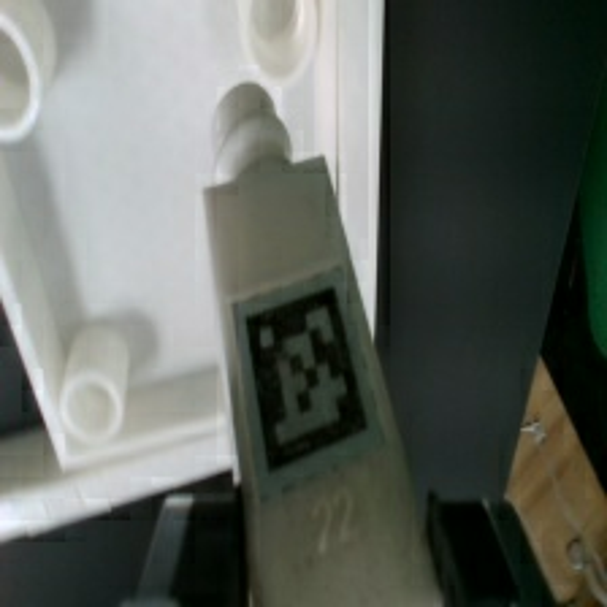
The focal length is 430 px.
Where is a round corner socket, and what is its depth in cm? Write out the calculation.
Pixel: (280, 36)
Edges: (245, 43), (315, 43)
Size in pixels = 315 - 245 = 70 px
Physical size ~ 3.3 cm
Distance = focal length * physical size / size in pixels = 430 * 3.3 / 70 = 20.3 cm
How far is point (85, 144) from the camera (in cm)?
21.3
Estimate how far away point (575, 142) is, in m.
0.273
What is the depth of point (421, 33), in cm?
22.8
